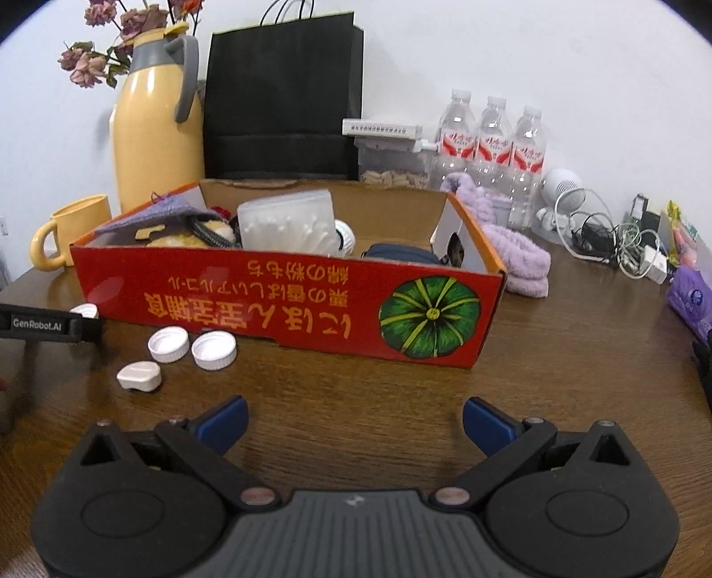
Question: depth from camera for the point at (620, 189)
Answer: 45.8 centimetres

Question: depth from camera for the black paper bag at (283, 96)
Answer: 40.5 centimetres

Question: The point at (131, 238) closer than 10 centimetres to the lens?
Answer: no

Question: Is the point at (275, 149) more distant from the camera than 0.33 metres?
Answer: yes

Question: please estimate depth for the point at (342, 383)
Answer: 19.3 centimetres

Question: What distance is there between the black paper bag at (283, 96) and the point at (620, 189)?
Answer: 63.8 centimetres

